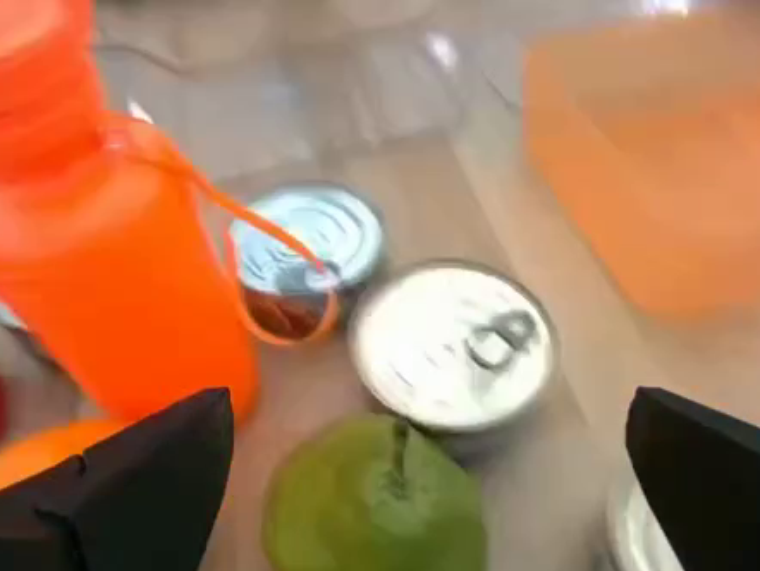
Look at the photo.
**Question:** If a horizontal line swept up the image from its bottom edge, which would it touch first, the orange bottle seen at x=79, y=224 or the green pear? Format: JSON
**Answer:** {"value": "the green pear"}

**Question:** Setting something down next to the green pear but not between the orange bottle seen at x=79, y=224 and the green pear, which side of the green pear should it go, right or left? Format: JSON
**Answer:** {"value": "right"}

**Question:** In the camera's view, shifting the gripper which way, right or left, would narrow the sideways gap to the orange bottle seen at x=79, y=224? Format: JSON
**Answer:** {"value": "left"}

